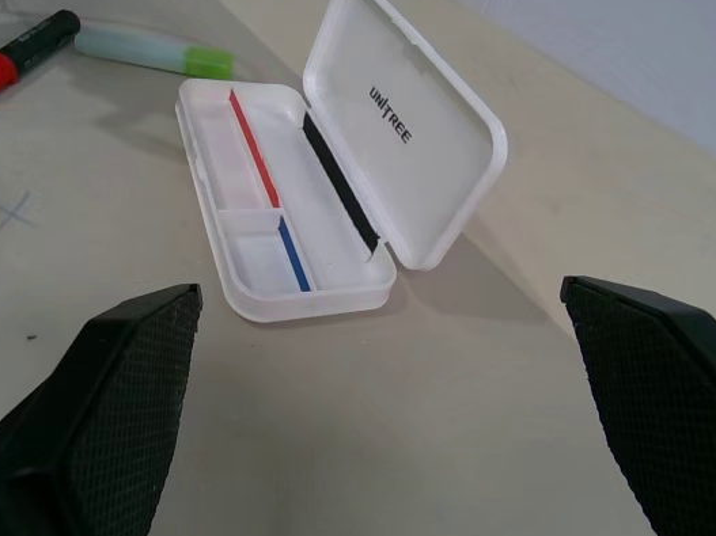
How far is the point at [194, 4] from where the picture was taken in inches? Leave out the unit.
18.6
Check: the point at [42, 83] nearer than 30 inches to camera?
Yes.
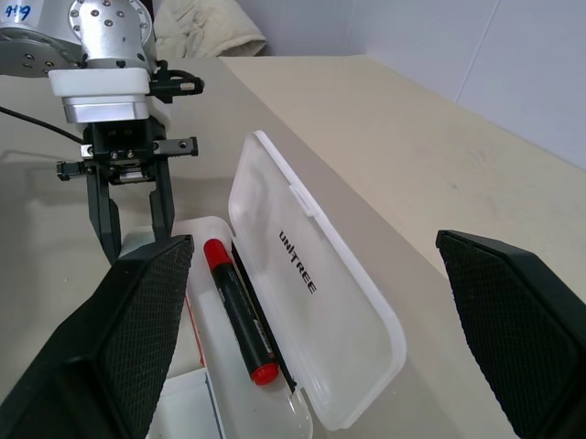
How far is the point at [323, 290] from where the picture was taken in inches? Leave out the unit.
7.8
Check: the point at [448, 199] nearer than 30 inches to camera?
Yes.
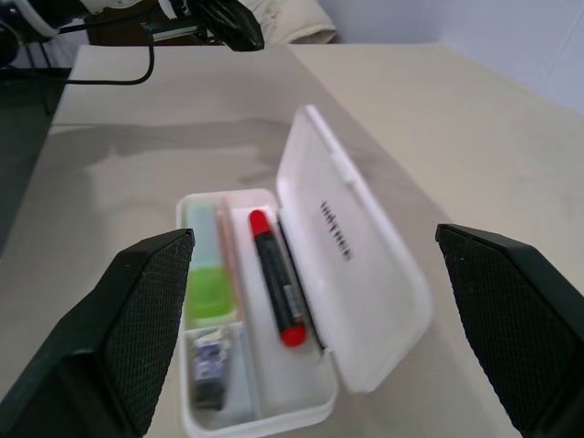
How far is the point at [542, 57] from where the picture was taken in inches? Leave out the unit.
24.3
Check: the point at [134, 381] nearer than 2 inches to camera?
No.
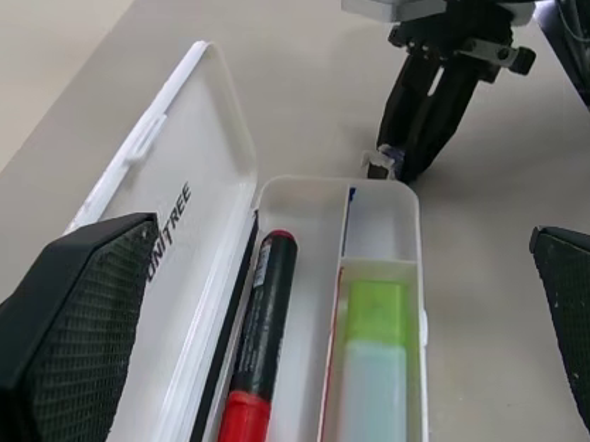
How far is the point at [439, 116] from where the picture was taken in inches? Leave out the unit.
11.9
Check: the point at [408, 157] nearer than 30 inches to camera?
Yes.
